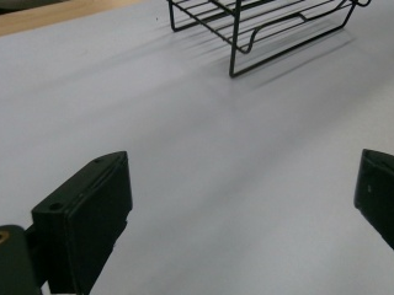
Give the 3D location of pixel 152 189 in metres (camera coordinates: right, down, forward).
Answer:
(-0.030, 0.029, 0.185)

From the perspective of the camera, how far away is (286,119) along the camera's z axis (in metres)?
0.228

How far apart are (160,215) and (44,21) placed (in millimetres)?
320

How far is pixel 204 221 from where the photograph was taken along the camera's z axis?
0.559 ft

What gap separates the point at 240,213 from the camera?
0.174m

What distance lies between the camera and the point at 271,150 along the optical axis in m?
0.207

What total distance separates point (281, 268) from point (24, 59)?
0.980ft

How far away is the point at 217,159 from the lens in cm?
20.1

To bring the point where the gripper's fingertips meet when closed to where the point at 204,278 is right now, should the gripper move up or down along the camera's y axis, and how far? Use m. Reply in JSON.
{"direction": "down", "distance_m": 0.067}

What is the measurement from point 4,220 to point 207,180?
12.9 centimetres

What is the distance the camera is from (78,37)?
302 millimetres

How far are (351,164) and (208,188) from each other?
0.373 ft

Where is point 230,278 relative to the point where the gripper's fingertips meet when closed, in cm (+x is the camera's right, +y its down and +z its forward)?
(0.1, 6.8, 3.8)

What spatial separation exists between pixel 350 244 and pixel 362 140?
95 mm

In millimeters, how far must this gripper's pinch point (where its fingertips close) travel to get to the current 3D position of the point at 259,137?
109

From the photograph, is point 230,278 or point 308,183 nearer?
point 230,278

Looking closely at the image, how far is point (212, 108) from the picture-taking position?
234 mm

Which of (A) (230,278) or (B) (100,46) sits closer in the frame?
(A) (230,278)

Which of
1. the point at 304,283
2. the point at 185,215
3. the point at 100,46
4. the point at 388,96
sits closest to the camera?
the point at 304,283

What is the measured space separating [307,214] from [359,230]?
0.112 feet

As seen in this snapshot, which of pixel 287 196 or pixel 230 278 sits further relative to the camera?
pixel 287 196

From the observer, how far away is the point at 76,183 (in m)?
0.073

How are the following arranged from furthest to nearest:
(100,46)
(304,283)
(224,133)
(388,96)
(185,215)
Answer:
(100,46), (388,96), (224,133), (185,215), (304,283)

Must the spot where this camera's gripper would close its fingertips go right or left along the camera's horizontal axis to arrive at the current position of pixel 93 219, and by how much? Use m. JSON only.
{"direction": "left", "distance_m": 0.045}

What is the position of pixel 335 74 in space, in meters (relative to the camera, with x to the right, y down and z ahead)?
(0.145, -0.077, 0.269)

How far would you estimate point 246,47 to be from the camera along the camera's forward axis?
295 millimetres

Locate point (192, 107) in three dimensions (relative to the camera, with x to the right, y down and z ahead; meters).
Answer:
(-0.003, -0.035, 0.235)
